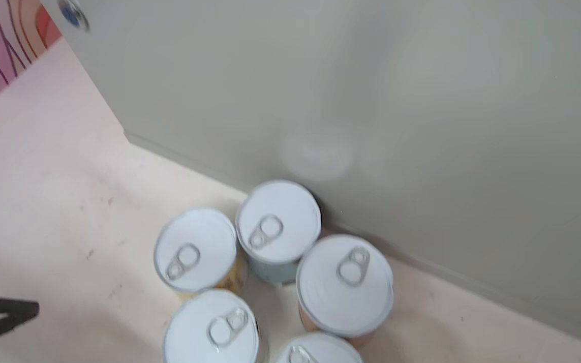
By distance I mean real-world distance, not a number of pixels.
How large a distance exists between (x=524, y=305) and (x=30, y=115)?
2.093 ft

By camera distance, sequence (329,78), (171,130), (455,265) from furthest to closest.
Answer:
(171,130)
(455,265)
(329,78)

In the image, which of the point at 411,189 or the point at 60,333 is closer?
the point at 411,189

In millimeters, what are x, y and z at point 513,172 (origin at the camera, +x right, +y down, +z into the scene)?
(124, -4, 202)

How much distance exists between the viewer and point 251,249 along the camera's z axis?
0.937 feet

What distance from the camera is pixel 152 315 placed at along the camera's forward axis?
1.046 ft

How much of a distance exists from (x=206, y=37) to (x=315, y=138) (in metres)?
0.100

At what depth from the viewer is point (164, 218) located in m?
0.377

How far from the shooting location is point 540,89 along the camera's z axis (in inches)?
6.42

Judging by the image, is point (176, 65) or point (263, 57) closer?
point (263, 57)

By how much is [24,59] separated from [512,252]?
2.512 ft

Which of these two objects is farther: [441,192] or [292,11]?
[441,192]

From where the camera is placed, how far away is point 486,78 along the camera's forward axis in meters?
0.170

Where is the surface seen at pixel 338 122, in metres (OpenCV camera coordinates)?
(0.031, -0.037, 0.238)

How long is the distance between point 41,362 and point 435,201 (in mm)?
375

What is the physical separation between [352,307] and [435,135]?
129 millimetres

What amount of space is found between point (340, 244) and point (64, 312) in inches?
11.18

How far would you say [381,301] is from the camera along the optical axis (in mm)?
256

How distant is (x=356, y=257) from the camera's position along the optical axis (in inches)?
10.84

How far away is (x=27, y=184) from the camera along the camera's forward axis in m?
0.417

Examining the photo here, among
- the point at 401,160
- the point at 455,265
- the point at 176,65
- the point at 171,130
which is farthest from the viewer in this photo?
the point at 171,130

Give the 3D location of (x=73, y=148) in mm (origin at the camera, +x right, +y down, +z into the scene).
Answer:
(-292, -41, 444)

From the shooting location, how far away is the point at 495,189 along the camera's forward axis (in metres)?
0.217
